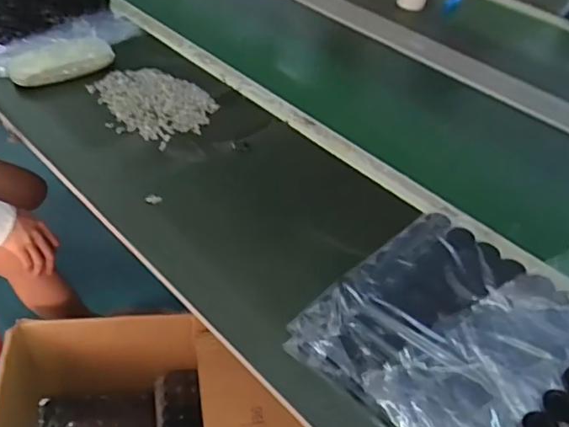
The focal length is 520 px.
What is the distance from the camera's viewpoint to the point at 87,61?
0.776 meters

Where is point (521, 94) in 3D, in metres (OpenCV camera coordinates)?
(0.564, -0.283, 1.354)

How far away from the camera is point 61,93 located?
761mm

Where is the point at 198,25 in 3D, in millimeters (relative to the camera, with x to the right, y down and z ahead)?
(-295, -632, 1777)

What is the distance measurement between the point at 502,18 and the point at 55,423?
1475 mm

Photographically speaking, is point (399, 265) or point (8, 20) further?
point (8, 20)

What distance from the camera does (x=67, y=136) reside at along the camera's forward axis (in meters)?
0.694

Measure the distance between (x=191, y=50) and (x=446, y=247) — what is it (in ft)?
1.787

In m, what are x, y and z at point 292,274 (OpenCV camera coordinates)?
(0.008, 0.065, 0.559)

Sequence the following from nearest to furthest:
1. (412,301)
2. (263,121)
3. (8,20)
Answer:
(412,301) → (263,121) → (8,20)

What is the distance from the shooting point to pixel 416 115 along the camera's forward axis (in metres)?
1.592

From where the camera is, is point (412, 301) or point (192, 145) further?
point (192, 145)

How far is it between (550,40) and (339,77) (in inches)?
22.34

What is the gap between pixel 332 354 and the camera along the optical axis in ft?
1.636

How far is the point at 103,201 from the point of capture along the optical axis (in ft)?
2.046

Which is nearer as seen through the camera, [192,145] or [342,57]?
[192,145]

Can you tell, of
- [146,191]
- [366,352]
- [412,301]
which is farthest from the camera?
[146,191]

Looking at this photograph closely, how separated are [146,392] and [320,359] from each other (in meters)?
0.757

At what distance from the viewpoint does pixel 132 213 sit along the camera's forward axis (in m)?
0.616

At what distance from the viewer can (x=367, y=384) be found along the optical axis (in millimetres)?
478

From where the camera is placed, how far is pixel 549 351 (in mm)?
520

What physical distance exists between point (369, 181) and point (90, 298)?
88.5 centimetres

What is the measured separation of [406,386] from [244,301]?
172 mm
